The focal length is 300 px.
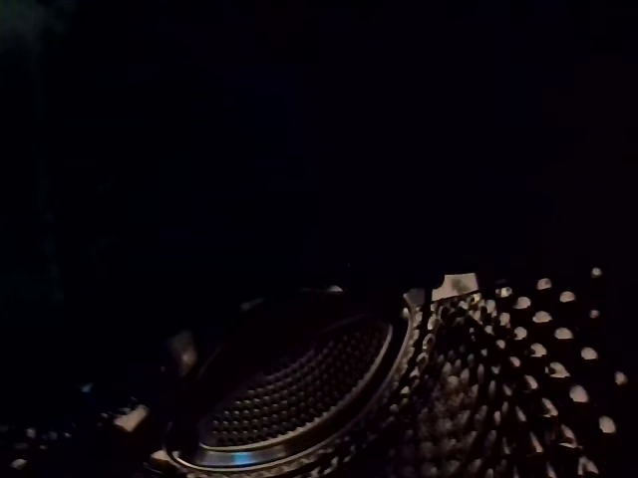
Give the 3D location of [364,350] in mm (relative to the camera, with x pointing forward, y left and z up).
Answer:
(447, -56, -150)

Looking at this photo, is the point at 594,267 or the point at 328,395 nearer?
the point at 594,267

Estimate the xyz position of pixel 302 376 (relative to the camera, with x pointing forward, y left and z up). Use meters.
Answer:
(0.462, 0.037, -0.197)

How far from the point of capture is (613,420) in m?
0.126

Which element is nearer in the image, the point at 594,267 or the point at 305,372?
the point at 594,267

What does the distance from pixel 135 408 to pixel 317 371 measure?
0.380 m

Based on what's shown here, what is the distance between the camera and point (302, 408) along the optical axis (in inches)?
17.49

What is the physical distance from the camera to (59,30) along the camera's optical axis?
0.256 feet

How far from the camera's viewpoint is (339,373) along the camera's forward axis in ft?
1.484

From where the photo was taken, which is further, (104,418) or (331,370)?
(331,370)

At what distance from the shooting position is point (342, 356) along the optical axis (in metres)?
0.458

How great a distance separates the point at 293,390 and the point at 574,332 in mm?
438

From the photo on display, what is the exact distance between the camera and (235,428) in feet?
1.428

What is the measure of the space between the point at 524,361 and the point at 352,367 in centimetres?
38.7

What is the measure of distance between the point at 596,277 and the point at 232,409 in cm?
48.3

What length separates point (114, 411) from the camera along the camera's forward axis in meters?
0.091

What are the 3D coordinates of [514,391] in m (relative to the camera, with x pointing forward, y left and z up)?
(0.128, -0.080, -0.061)

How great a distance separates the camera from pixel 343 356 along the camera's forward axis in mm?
457

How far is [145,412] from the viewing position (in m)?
0.119
